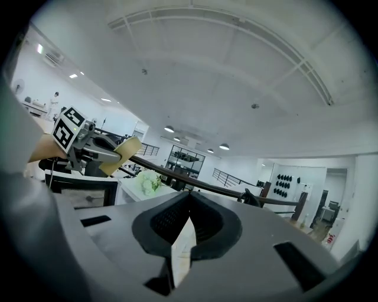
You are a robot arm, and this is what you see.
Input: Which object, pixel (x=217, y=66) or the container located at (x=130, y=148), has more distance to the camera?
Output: pixel (x=217, y=66)
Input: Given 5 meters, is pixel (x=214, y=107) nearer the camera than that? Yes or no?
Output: yes
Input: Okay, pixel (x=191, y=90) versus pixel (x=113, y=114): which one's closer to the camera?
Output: pixel (x=191, y=90)
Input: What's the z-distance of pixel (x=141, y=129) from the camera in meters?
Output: 6.10 meters
